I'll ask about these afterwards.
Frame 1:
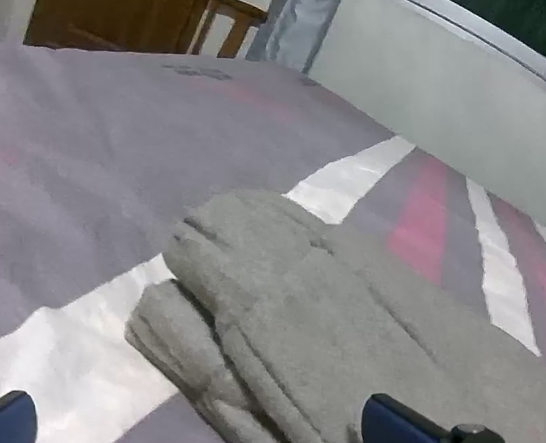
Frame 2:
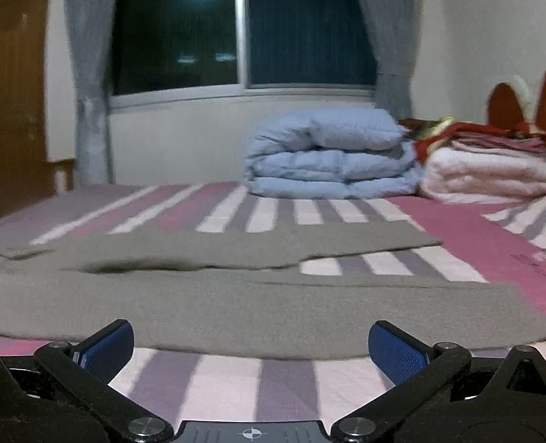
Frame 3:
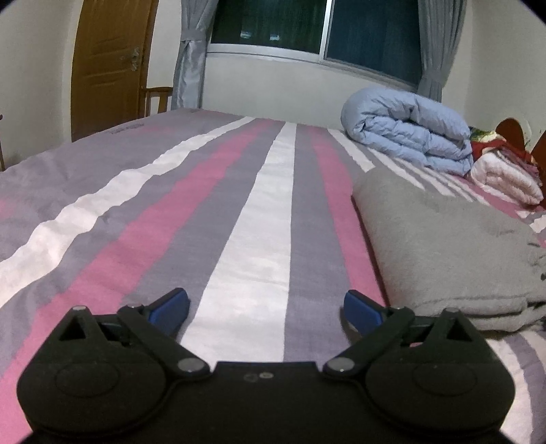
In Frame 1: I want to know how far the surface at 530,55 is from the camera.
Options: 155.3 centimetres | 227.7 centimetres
155.3 centimetres

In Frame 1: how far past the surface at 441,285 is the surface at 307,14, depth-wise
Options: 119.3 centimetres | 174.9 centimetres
119.3 centimetres

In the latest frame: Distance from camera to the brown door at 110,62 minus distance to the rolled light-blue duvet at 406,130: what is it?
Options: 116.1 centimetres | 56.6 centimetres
56.6 centimetres

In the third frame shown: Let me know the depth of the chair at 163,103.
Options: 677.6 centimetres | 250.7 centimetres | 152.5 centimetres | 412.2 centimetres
152.5 centimetres

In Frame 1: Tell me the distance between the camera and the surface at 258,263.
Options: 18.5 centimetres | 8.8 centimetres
18.5 centimetres

